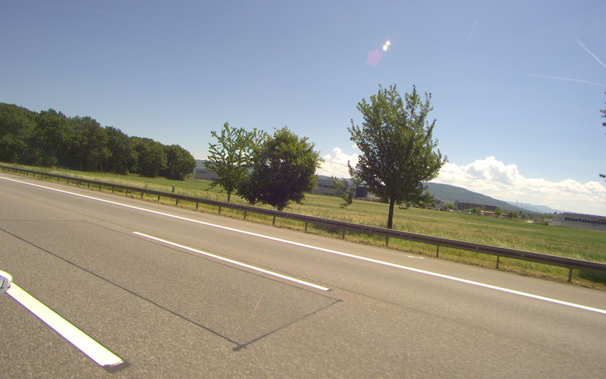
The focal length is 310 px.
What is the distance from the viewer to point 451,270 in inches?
354

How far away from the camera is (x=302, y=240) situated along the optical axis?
37.0 feet

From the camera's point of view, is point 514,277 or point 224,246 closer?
point 224,246

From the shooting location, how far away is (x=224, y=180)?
25773mm

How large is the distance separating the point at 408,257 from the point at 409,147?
859 centimetres

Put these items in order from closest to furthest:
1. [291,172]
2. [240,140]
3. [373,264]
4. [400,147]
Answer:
[373,264], [400,147], [291,172], [240,140]

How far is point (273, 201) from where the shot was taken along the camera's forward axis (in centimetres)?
2321

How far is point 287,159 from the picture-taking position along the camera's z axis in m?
21.3

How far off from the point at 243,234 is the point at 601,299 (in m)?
10.1

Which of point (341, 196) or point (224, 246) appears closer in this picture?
point (224, 246)

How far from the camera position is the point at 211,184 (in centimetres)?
2498

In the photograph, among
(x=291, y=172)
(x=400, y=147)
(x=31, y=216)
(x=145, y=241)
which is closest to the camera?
(x=145, y=241)

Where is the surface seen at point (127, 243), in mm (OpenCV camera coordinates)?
(-4005, 981, 7065)

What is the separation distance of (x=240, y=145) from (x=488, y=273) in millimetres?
19733

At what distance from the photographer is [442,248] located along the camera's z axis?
45.4ft

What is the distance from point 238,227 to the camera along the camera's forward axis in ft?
41.5

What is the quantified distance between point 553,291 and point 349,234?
29.0ft

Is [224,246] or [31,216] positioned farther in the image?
[31,216]

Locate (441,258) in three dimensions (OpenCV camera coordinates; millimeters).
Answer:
(5273, 2227, 11966)

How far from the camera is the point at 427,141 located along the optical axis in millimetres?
17441

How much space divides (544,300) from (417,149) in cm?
1188

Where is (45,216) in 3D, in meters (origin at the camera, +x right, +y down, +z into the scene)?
(-7.69, 0.53, 9.25)

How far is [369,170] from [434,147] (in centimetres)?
389
